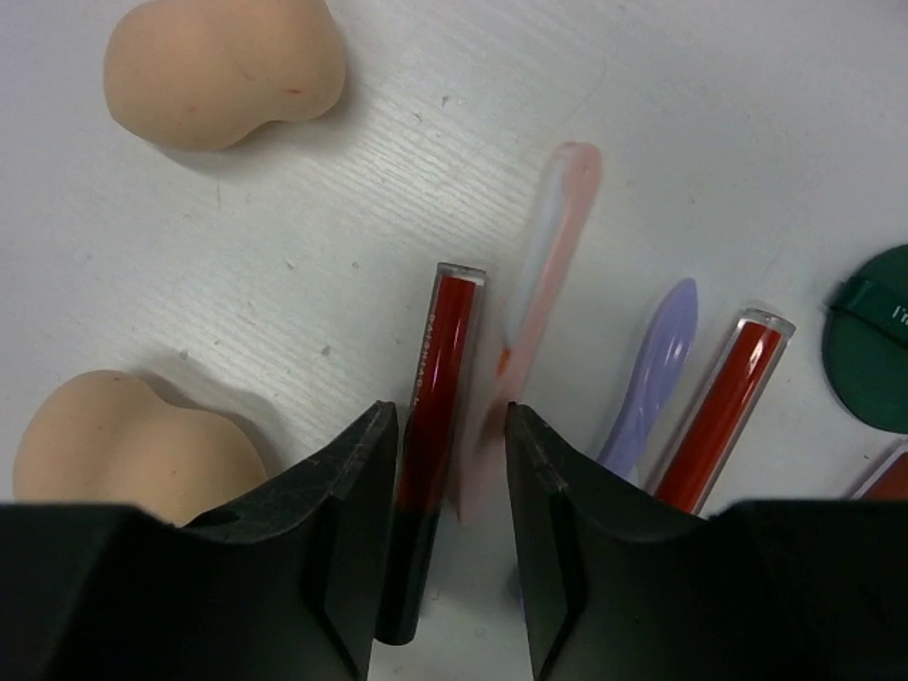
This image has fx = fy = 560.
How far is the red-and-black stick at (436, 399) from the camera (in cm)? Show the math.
Physical size: about 10.5 cm
Opposite edges: (388, 642), (463, 267)
Size in pixels = sqrt((463 - 388)^2 + (642 - 267)^2) = 382 px
Depth = focal length * physical size / size in pixels = 560 * 10.5 / 382 = 15.4 cm
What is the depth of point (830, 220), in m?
0.15
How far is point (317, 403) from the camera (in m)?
0.15
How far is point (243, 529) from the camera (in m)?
0.07
